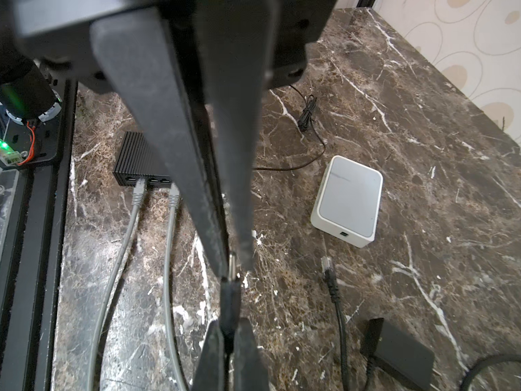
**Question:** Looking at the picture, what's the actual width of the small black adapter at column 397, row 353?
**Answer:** It measures about 39 millimetres.

